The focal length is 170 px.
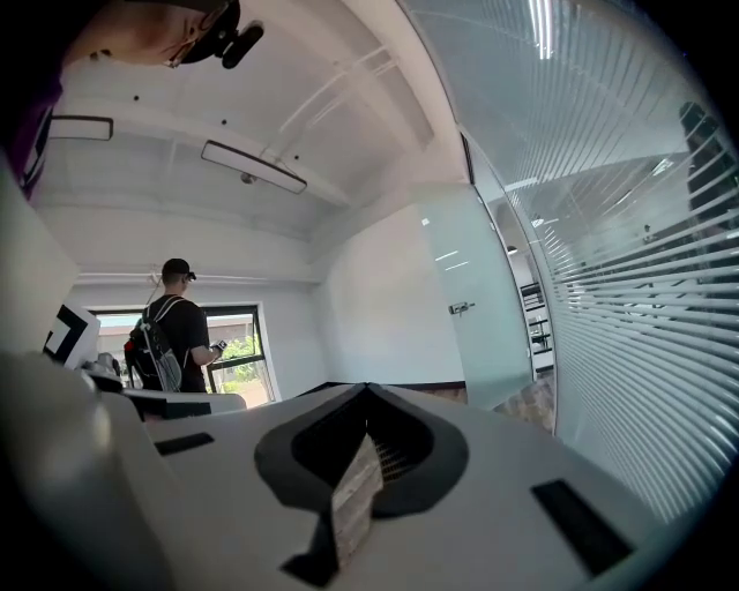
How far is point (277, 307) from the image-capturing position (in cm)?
282.0

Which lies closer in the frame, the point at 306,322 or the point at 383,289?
the point at 383,289

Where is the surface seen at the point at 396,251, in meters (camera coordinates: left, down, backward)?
(-0.398, -0.621, -2.337)

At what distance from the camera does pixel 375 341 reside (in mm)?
2575

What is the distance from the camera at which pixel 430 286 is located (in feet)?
6.874

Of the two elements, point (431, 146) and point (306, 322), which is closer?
point (431, 146)

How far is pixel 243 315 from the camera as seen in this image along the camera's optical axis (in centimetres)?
263.2

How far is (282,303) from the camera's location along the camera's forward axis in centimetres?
291.2

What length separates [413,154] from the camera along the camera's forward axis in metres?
2.214

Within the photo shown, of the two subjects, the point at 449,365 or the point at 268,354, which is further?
the point at 268,354

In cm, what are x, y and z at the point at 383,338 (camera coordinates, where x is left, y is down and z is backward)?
(-23.6, 62.8, -249.5)

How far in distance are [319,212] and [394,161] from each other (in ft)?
5.381

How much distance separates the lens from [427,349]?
83.91 inches

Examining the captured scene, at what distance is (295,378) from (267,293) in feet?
4.989

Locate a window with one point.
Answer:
[237,345]

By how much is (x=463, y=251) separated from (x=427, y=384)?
1752 mm

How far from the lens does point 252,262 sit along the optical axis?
8.164ft

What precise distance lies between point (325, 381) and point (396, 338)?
1.787 metres
